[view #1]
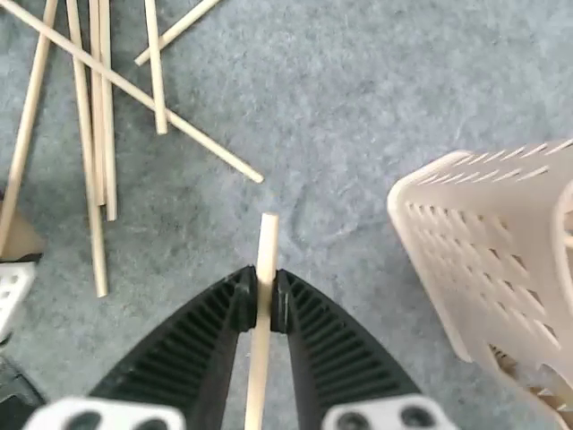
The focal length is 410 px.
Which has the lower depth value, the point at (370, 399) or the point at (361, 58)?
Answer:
the point at (370, 399)
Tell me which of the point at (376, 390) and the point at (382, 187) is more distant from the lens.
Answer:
the point at (382, 187)
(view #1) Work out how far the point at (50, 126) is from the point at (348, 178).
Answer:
~0.199 meters
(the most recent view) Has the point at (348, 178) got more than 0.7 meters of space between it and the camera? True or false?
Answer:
false
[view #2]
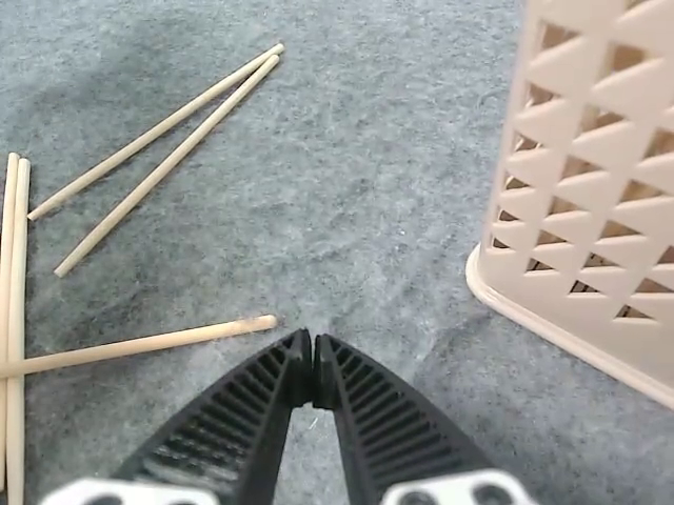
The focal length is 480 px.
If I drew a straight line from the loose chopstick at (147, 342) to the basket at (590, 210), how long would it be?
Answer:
~0.167 meters
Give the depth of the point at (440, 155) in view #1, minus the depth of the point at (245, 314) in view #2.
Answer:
0.091 meters
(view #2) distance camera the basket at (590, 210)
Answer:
~0.133 meters
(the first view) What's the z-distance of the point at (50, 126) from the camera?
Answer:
~0.263 meters
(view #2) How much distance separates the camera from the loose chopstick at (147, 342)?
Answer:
~0.196 meters
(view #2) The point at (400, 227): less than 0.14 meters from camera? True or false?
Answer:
false
